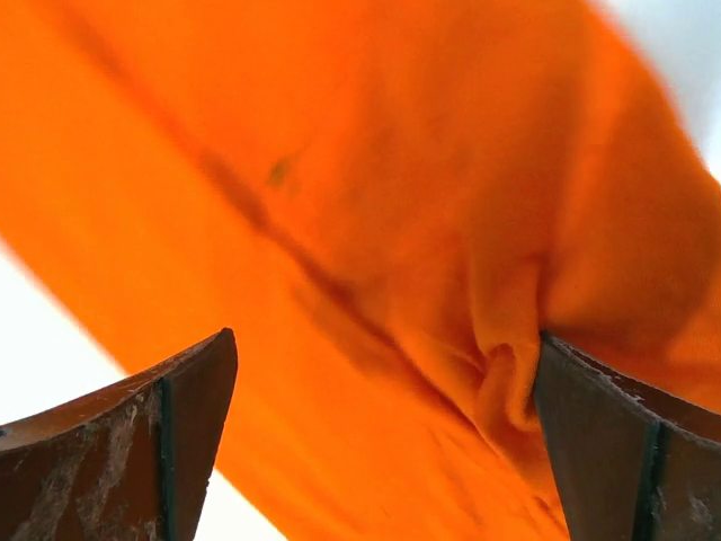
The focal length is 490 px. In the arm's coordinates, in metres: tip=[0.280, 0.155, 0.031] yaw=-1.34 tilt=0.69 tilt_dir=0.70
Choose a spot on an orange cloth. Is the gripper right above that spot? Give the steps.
Orange cloth: at (382, 180)
Going straight down, the gripper lands at: (398, 324)
Gap right in the picture ≈ -0.005 m
Gap up in the picture ≈ 0.047 m
Picture right, in the arm's axes = (cos(yaw), sin(yaw)) = (cos(-1.34), sin(-1.34)) = (0.229, -0.973)
Picture up, in the arm's axes = (-sin(yaw), cos(yaw)) = (0.973, 0.229)
Move = gap right * picture right + gap up * picture up = -0.005 * (0.229, -0.973) + 0.047 * (0.973, 0.229) = (0.045, 0.016) m
New position = tip + move = (0.280, 0.155) + (0.045, 0.016) = (0.325, 0.171) m
Distance to move = sqrt(0.045^2 + 0.016^2) = 0.048 m
Lined up (within 0.02 m)? 0.048 >= 0.02, so no
